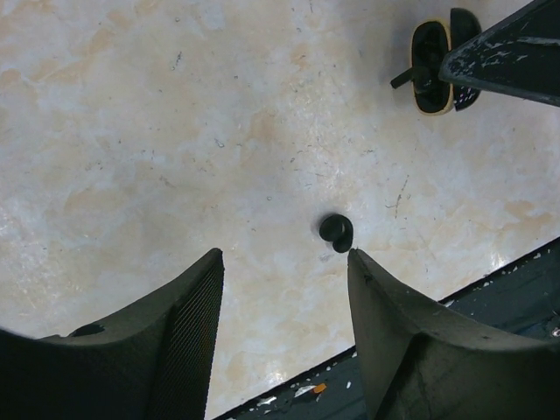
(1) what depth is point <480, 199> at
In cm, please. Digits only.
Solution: 28.8
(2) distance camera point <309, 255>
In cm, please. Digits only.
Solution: 26.2
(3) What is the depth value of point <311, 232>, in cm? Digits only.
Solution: 25.9
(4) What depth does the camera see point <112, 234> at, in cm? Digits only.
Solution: 22.7
